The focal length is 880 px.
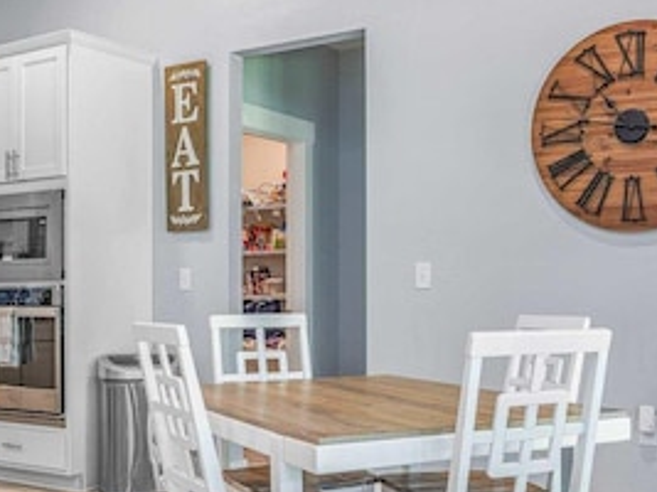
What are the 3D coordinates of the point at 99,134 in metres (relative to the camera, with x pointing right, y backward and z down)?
(-1.24, -4.91, -0.60)

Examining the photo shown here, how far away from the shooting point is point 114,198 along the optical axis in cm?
498

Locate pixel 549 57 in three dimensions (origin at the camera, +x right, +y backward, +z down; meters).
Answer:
(0.96, -3.86, -0.81)

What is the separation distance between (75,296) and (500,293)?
2259 millimetres

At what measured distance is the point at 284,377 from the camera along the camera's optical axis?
3140 millimetres

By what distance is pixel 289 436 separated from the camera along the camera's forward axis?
1.83 metres

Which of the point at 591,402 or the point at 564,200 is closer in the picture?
the point at 591,402

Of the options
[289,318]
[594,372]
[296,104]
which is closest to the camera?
[594,372]

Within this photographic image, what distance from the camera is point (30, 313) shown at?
4785 millimetres

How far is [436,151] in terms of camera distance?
13.6 feet

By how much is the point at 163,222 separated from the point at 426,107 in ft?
5.78

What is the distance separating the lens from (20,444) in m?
4.83

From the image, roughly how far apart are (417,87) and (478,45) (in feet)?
1.15

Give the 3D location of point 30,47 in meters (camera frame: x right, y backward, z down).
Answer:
(-1.61, -4.94, -1.07)

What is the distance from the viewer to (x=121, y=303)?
4974 millimetres

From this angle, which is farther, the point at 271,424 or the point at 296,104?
the point at 296,104

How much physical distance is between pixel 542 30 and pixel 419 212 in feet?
3.19

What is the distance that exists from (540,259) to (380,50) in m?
1.31

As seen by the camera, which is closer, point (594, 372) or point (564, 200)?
point (594, 372)

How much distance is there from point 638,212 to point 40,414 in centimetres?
320

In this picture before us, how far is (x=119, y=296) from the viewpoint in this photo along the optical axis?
16.3 feet

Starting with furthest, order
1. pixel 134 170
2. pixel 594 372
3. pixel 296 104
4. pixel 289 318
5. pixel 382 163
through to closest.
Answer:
pixel 296 104, pixel 134 170, pixel 382 163, pixel 289 318, pixel 594 372

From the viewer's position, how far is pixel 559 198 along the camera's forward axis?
12.4 ft
